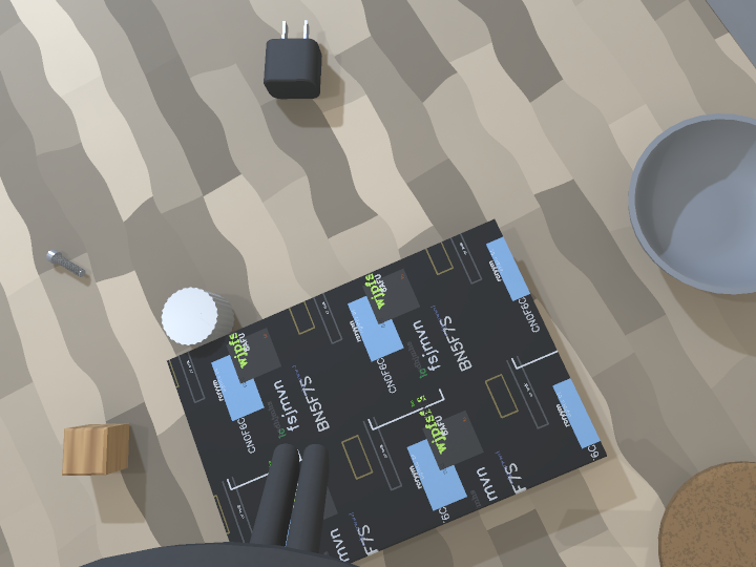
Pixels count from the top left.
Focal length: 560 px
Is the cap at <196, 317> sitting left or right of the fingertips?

Left.

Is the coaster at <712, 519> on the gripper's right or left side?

Right.

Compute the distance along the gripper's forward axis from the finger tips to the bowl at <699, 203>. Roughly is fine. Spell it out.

Nineteen centimetres.

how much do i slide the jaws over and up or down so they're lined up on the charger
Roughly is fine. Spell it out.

Three centimetres left, eight centimetres up.

